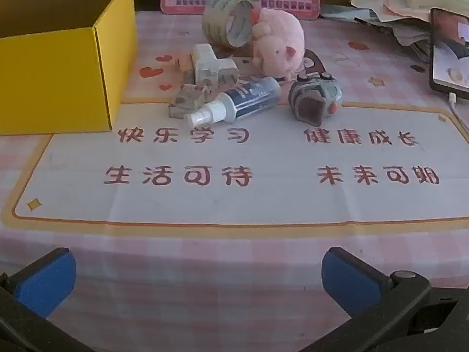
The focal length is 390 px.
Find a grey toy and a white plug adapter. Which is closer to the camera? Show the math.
Grey toy: at (315, 100), depth ≈ 39.4 cm
White plug adapter: at (212, 67), depth ≈ 45.6 cm
Comparison: 39.4 < 45.6
Closer to the camera: grey toy
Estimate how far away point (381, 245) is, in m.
0.28
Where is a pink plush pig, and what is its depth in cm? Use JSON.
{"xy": [279, 44], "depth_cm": 46.5}
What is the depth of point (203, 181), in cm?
34.5
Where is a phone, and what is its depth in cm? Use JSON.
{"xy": [452, 54], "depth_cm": 46.9}
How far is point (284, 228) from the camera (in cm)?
30.2
